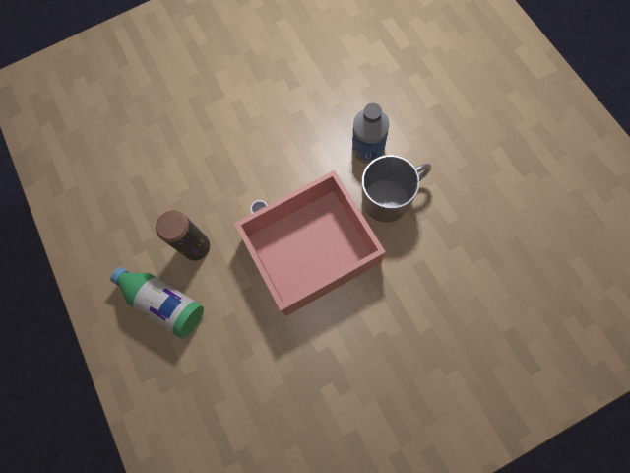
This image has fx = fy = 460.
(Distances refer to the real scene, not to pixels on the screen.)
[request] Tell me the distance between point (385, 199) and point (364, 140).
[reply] About 12.2 centimetres.
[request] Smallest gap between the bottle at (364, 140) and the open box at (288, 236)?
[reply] About 7.1 centimetres.
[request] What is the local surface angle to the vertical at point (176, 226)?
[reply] About 90°.
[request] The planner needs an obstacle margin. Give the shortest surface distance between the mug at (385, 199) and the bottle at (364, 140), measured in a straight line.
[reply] About 3.3 centimetres.
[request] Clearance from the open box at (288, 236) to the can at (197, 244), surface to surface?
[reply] About 6.3 centimetres.
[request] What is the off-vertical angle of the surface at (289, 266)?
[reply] About 90°.
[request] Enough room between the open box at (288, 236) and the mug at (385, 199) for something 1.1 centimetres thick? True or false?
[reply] True.
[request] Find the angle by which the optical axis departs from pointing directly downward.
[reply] About 17°.
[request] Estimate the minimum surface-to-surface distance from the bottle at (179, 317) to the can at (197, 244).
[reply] About 5.6 centimetres.
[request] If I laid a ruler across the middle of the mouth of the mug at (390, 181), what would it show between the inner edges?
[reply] About 9.1 centimetres.
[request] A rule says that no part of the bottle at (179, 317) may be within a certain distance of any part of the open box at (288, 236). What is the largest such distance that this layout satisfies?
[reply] About 11.6 centimetres.
